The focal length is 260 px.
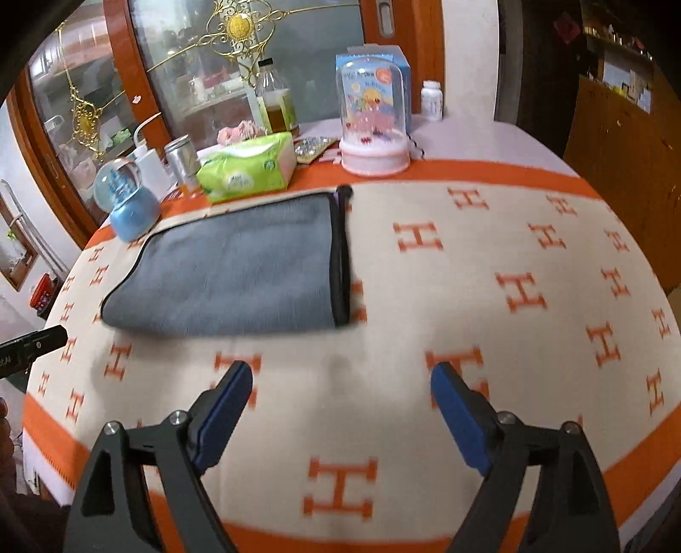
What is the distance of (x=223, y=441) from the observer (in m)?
0.074

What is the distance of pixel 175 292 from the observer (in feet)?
0.782

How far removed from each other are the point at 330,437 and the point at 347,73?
1.792 feet

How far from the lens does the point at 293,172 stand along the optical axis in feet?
1.250

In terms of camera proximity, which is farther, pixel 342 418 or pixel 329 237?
pixel 329 237

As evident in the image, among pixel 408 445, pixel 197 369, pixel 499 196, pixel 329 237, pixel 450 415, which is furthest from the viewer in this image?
pixel 499 196

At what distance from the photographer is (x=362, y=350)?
19.5cm

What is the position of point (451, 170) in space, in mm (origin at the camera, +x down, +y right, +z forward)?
(-186, 168, 341)

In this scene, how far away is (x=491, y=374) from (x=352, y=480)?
0.417 feet

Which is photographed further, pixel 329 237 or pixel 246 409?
pixel 329 237

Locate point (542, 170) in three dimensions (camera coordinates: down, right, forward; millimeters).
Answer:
(-231, 380, 342)

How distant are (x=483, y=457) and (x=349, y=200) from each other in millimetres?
304

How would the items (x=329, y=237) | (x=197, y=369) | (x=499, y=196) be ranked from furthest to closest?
(x=499, y=196) > (x=329, y=237) > (x=197, y=369)

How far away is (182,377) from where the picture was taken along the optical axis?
7.68 inches

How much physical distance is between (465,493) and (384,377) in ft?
0.354

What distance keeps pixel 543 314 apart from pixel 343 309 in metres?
0.185

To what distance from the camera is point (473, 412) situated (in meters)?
0.073

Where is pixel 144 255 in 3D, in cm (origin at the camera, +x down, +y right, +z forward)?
(-5.4, -28.1, 29.2)

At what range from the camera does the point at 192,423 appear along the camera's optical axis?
0.068 m

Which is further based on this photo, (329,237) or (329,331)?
(329,237)

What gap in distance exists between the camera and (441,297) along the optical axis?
0.214 metres

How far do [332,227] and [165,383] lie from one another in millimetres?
226

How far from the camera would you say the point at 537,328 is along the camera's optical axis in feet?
0.594
